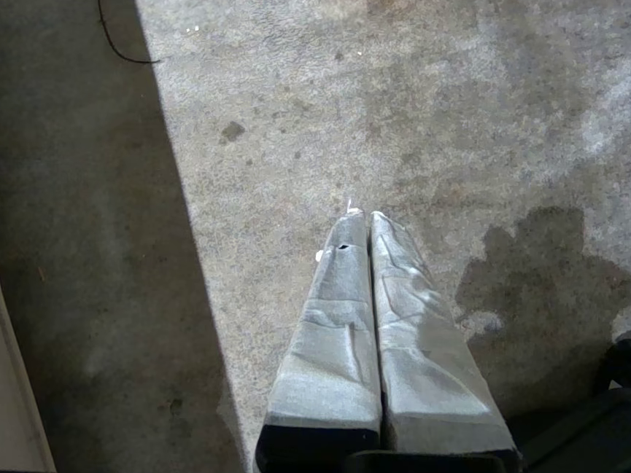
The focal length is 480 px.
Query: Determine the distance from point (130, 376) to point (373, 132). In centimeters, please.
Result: 40.3 centimeters
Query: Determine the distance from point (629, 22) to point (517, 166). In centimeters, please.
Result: 18.4 centimeters
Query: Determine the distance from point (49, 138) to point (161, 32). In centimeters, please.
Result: 17.4 centimeters
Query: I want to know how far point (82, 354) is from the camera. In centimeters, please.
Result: 56.1 centimeters
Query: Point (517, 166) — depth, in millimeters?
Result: 513 millimeters
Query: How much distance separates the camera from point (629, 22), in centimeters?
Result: 49.0 centimeters
